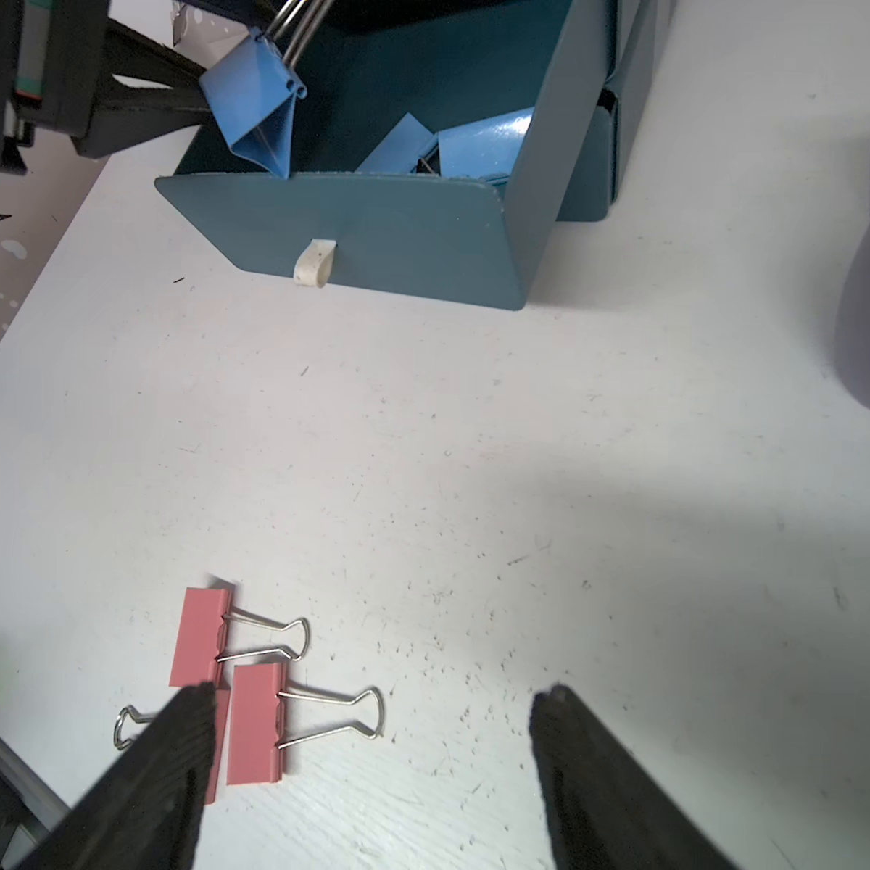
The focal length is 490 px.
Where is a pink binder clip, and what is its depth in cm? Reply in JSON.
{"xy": [258, 681], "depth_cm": 26.0}
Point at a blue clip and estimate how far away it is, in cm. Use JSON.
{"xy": [253, 88], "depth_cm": 18.4}
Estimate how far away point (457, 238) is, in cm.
18.5
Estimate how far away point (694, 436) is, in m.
0.23
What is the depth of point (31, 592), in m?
0.37
